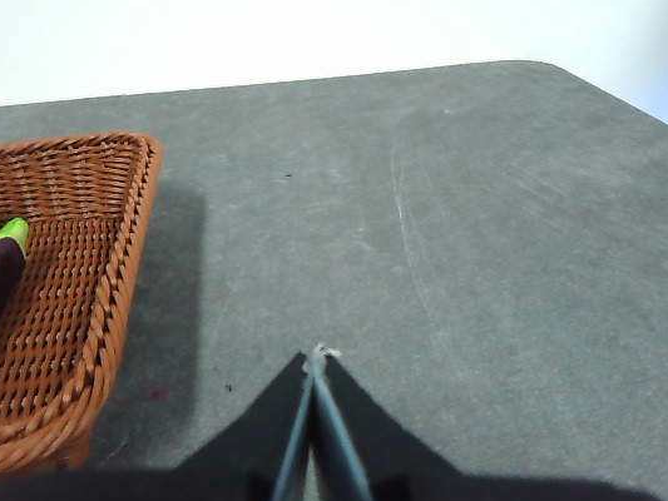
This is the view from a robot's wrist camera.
Prompt: Range to the point at (179, 302), in inches? No need to be exact. Format: JSON
Response: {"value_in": 14}

Prompt: Quick one: depth of the point at (610, 303), in inches? No need to be exact. Format: JSON
Response: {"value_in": 13}

Prompt: Work out how far the point at (610, 303) is from the point at (513, 253). [inches] No need to be exact. Format: JSON
Response: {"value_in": 3}

